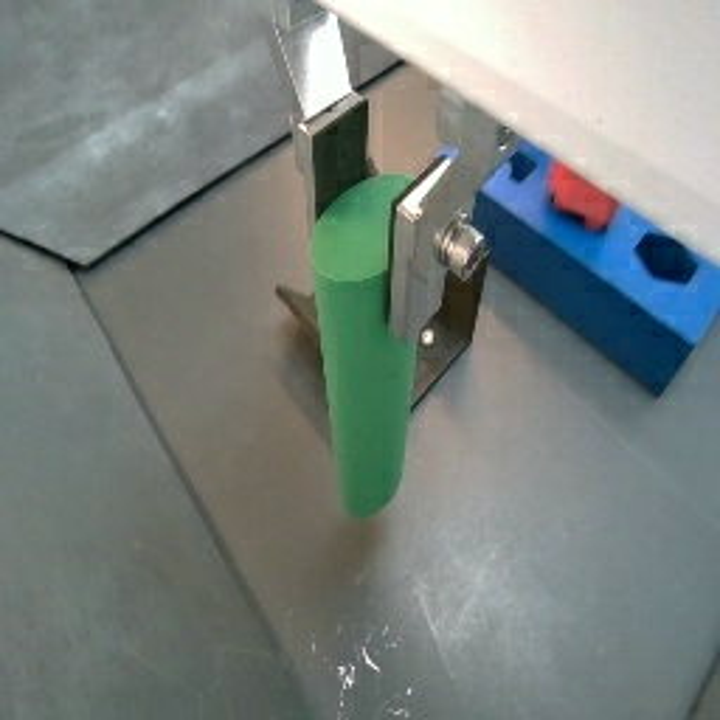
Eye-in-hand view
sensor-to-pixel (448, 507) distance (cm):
29.9
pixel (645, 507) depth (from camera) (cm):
29.1
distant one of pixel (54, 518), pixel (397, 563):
pixel (397, 563)
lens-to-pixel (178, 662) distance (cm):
22.1
